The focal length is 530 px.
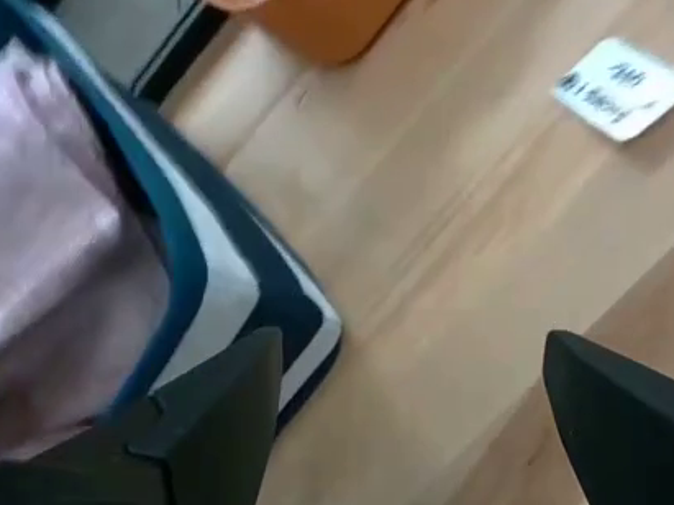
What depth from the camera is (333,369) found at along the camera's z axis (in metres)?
0.272

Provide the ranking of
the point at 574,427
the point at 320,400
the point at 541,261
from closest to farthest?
the point at 574,427, the point at 541,261, the point at 320,400

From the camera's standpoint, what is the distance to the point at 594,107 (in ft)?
0.767

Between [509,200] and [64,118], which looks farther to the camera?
[509,200]

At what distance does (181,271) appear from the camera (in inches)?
6.08

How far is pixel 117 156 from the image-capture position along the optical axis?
0.669 feet

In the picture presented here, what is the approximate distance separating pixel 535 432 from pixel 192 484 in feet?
0.610

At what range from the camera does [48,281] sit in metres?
0.183

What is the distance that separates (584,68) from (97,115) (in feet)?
0.693

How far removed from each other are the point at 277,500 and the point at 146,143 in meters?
0.187

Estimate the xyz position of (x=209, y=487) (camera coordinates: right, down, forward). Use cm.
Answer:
(-1.7, 3.1, 6.9)

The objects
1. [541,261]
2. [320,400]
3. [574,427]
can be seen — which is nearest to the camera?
[574,427]

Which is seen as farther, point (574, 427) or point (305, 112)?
point (305, 112)

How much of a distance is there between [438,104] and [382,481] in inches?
7.51

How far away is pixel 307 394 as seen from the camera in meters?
0.271

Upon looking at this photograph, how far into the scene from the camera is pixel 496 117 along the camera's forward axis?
260 millimetres

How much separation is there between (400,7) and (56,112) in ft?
0.657

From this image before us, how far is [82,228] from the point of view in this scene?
190mm

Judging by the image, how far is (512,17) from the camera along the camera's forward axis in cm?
27.0

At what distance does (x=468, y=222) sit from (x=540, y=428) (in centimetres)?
9.9

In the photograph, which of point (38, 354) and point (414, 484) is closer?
point (38, 354)

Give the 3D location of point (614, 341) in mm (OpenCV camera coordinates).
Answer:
(112, 36, 207)

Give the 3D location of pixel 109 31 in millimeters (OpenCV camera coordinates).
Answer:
(-915, -888, 2193)
